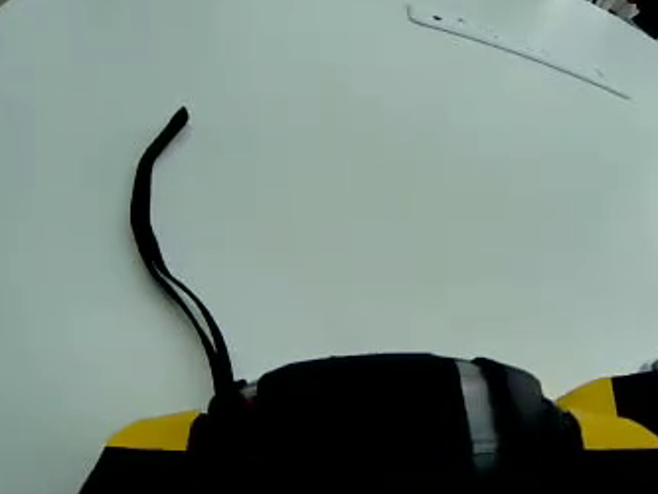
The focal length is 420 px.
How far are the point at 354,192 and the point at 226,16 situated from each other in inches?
8.43

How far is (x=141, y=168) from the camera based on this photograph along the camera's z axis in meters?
0.19

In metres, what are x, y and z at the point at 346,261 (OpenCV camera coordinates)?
(0.008, 0.006, 0.183)

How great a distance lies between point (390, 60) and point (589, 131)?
0.19 m

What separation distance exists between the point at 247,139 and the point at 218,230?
6.3 centimetres

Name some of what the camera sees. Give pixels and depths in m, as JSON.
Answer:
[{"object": "black tape measure", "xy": [356, 459], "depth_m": 0.063}, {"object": "power strip", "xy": [514, 48], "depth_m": 0.385}]

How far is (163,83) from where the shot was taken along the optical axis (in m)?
0.24

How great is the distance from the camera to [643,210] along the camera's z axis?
0.841ft

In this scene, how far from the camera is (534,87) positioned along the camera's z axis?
0.34m

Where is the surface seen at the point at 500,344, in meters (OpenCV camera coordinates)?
(0.074, 0.044, 0.169)

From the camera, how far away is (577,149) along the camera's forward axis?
28.4 centimetres

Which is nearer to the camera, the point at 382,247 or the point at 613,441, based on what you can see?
the point at 613,441

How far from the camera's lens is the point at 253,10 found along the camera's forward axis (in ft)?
1.04

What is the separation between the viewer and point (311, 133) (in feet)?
0.76

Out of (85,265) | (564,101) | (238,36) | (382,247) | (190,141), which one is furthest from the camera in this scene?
(564,101)

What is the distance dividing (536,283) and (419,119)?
131 millimetres

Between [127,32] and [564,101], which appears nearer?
[127,32]

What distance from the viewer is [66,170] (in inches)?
7.26
